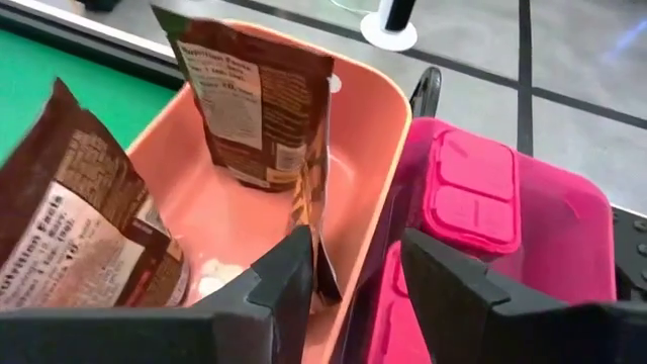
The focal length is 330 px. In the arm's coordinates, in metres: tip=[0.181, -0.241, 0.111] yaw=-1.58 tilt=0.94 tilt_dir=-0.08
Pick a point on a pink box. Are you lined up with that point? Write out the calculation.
Pink box: at (475, 203)
Spot straight below the gripper: (342, 275)
Error right in the picture: about 0.065 m
Error up in the picture: about 0.035 m
Picture right, in the arm's axes = (cos(yaw), sin(yaw)) = (cos(-1.58), sin(-1.58)) = (-0.009, -1.000)
Picture up, in the arm's axes = (-sin(yaw), cos(yaw)) = (1.000, -0.009)
Move = error right * picture right + error up * picture up = 0.065 * (-0.009, -1.000) + 0.035 * (1.000, -0.009) = (0.034, -0.065) m
Target = tip + move = (0.181, -0.241) + (0.034, -0.065) = (0.215, -0.306) m
Distance to move = sqrt(0.034^2 + (-0.065)^2) = 0.073 m
Lined up (within 0.02 m)? 0.073 >= 0.02, so no
